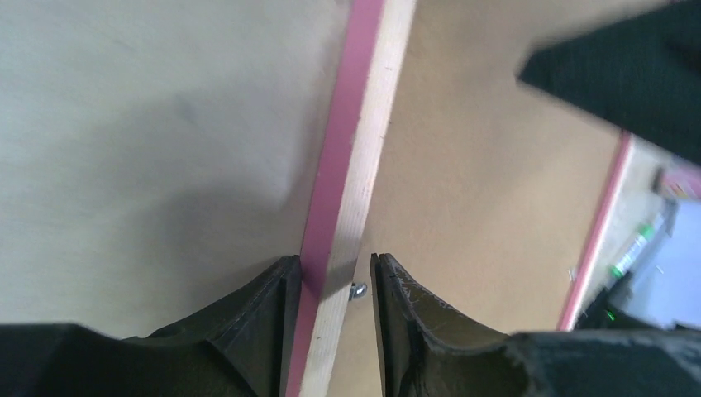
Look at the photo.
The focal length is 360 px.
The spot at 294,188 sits 142 mm from the camera.
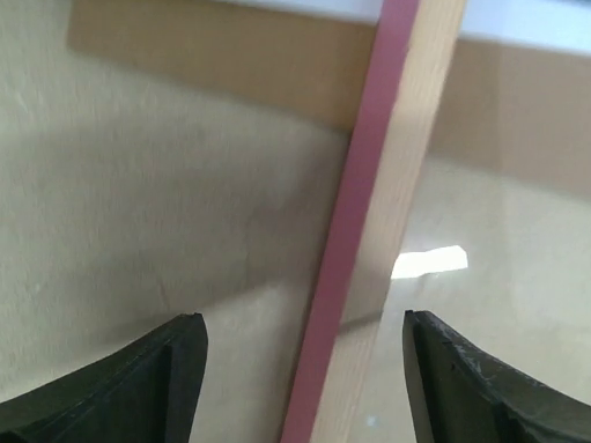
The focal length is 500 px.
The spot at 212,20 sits 137 mm from the camera.
